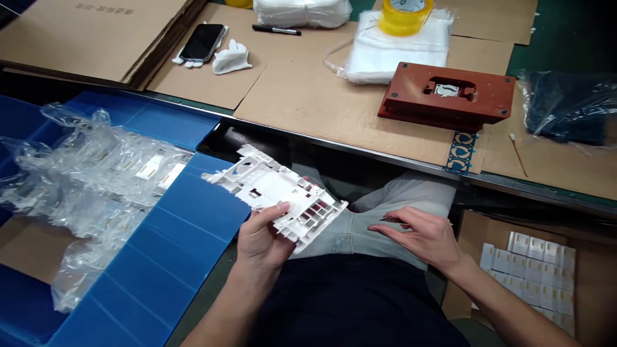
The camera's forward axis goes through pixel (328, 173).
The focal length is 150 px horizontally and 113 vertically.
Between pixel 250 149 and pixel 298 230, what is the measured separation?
0.155 m

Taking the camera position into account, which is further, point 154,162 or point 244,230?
point 154,162

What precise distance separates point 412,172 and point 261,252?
1.504 feet

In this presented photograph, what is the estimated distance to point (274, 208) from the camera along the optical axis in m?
0.186

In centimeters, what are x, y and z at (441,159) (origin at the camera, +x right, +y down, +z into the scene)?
(22.7, -3.6, 31.0)

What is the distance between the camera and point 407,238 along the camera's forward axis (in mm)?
226

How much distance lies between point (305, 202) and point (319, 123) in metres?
0.240

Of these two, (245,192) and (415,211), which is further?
(415,211)

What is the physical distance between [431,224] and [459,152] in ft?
0.731

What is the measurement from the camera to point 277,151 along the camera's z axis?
1028 mm

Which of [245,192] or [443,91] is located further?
[443,91]

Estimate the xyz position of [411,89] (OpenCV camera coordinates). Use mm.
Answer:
(150, -199, 279)

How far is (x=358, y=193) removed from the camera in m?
0.940

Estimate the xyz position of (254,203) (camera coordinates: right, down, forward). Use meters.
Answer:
(-0.097, 0.054, 0.203)

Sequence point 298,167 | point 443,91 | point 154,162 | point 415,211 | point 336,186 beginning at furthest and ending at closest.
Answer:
point 336,186, point 298,167, point 154,162, point 443,91, point 415,211

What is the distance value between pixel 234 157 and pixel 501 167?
135.2 cm

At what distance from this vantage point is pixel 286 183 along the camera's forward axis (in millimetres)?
219

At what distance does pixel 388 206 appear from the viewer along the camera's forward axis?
1.416 feet

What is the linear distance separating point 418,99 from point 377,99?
9.9 cm

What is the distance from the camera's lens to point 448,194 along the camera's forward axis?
0.391 meters

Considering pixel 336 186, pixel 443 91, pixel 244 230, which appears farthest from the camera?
pixel 336 186

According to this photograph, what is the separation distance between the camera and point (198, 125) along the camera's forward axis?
0.397m

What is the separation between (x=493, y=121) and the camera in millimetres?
278
